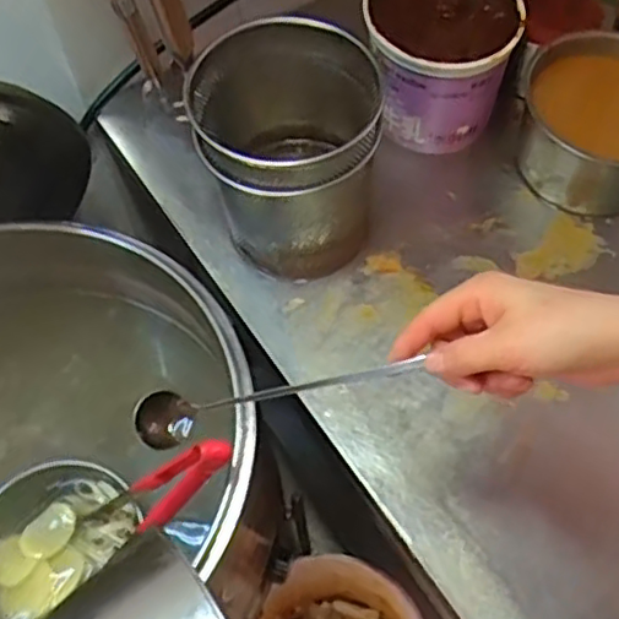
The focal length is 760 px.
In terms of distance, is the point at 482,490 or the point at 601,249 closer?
the point at 482,490

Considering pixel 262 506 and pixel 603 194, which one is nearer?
pixel 603 194

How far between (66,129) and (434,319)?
1.457 ft

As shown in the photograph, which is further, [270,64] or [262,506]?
[262,506]

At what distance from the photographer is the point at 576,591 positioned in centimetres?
60.5

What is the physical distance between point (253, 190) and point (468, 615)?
0.380m

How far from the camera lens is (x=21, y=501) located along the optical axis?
0.742 m

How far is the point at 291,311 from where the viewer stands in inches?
28.95

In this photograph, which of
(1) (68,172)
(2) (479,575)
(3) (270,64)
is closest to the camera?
(2) (479,575)

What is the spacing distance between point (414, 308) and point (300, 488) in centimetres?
74.2

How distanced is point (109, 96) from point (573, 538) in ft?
2.244

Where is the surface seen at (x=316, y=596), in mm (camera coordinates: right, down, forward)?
(14, 498, 1342)

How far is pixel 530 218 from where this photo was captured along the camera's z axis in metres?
0.781

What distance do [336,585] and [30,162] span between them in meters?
0.896

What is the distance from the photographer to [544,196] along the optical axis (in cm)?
78.3

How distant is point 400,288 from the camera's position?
738 mm

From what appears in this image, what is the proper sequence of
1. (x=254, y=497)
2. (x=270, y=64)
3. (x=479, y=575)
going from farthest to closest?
(x=254, y=497) > (x=270, y=64) > (x=479, y=575)

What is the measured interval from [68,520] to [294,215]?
1.175 ft

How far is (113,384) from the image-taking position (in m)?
0.821

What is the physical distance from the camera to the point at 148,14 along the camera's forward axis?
23.55 inches

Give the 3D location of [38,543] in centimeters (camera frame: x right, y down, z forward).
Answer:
(-24.9, 21.6, 73.6)

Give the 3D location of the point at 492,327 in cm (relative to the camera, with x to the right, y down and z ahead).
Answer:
(10.5, 1.1, 43.1)

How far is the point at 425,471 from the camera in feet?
2.127
